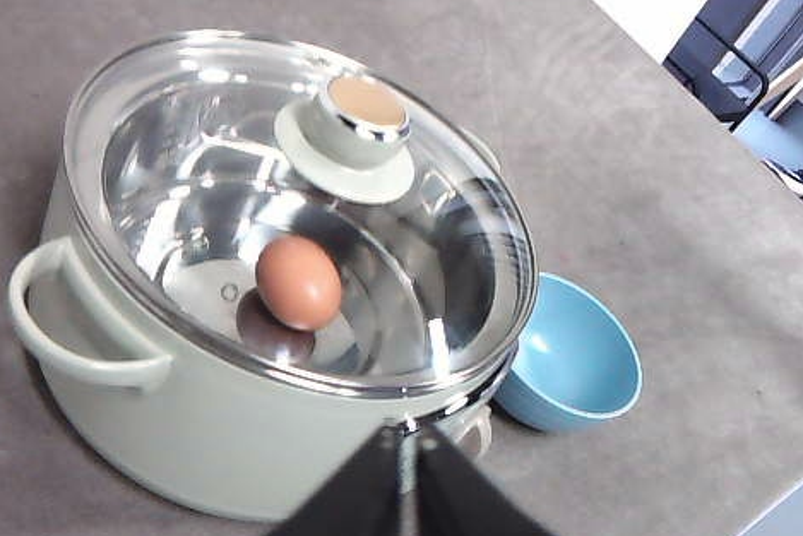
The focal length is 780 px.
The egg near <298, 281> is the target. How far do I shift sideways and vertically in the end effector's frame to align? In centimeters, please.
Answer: left by 5.9 cm and down by 7.1 cm
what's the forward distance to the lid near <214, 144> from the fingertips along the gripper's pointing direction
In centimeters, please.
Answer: 33.5 cm
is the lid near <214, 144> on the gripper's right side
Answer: no
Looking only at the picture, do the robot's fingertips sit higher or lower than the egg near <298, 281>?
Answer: lower
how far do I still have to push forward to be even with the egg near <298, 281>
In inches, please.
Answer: 11.1 in
